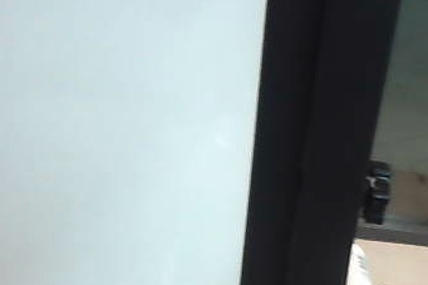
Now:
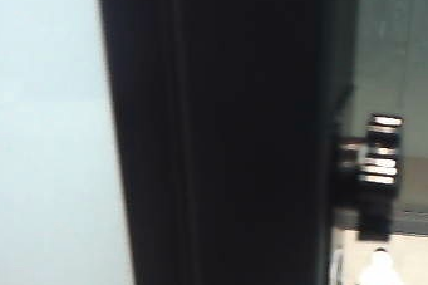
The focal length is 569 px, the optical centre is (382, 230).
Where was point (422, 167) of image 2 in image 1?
hidden
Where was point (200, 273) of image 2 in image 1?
[292, 230]
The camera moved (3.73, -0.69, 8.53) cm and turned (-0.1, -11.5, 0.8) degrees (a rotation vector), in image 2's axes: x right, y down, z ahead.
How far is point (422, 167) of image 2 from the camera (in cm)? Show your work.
Same point in image 1: hidden, so can't triangulate
Depth ≈ 184.4 cm
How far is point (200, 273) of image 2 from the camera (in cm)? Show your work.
Same point in image 1: (292, 230)
Lens distortion: small
Corrected for the turn = (292, 230) rotated by (0.1, 11.5, -0.8) degrees = (407, 229)
Disparity in x = 407 - 200 = 207 px
Pixels from centre = 407 - 382 = 25 px
Depth = (focal length * move right - pixels from centre * move ahead) / disparity = (569 * 3.73 - 25 * 8.53) / 207 = (2122.37 - 213.25) / 207 = 1909.12 / 207 = 9.2 cm
